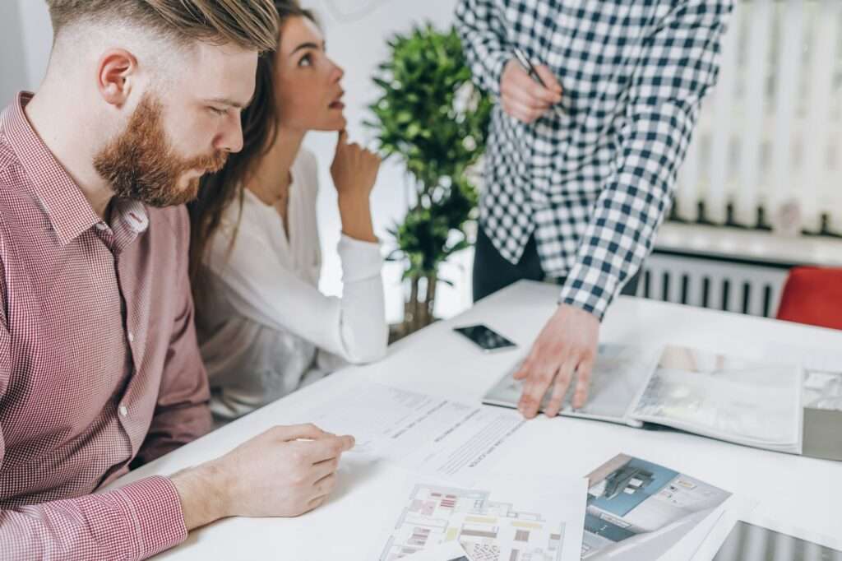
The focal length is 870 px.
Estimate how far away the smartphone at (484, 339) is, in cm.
153.1
